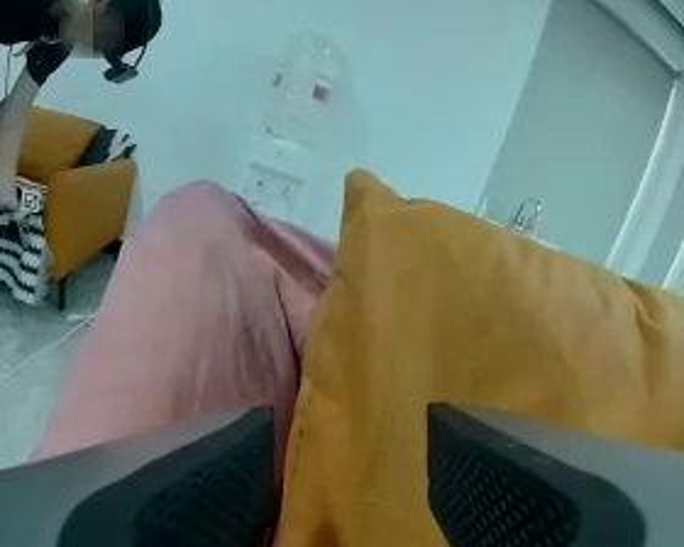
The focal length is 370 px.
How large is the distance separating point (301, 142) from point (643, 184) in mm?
2979

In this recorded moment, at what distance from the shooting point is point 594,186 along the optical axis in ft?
8.146

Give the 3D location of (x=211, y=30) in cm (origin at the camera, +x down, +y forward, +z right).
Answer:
(-122.3, 160.6, -68.5)

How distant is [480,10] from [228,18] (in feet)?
4.703

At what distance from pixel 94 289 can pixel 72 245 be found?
31.1 centimetres

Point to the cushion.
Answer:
[548, 340]

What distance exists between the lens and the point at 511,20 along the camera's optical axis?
1810mm

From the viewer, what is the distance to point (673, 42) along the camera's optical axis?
80.25 inches

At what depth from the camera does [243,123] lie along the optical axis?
182.4 cm

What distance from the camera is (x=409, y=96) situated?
6.237 feet

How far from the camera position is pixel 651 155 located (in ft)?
8.226

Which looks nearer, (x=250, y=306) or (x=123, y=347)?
(x=123, y=347)

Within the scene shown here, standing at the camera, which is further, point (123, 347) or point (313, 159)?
point (313, 159)

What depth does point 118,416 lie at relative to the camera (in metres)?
0.156

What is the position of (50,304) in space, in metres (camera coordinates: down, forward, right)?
(0.158, 1.347, -1.214)

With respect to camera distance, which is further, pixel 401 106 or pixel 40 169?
pixel 401 106

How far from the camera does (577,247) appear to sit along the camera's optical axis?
2656mm

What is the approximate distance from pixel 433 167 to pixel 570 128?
116.9cm
